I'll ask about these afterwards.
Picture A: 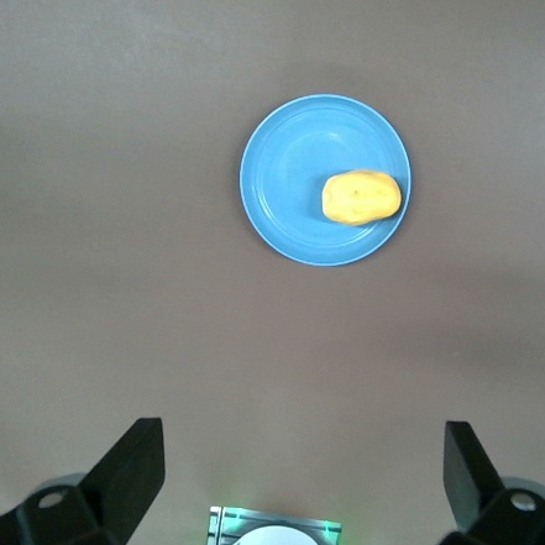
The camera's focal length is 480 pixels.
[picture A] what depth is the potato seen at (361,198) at Estimated at 53.7 cm.
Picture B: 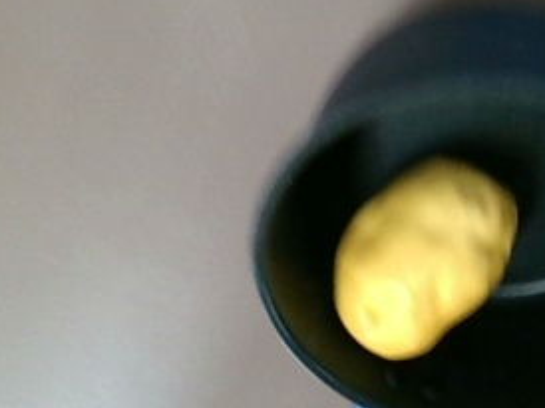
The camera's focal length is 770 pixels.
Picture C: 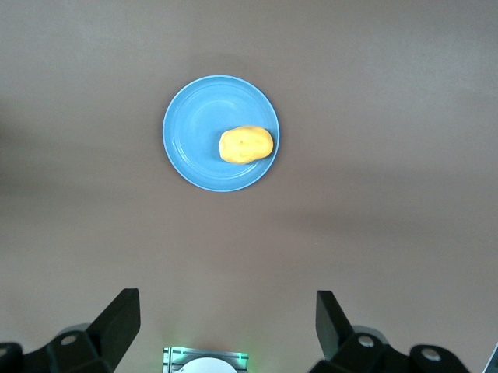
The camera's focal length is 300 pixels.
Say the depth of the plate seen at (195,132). Its depth is about 53.3 cm.
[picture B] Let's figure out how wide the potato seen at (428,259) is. Approximately 8.7 cm.
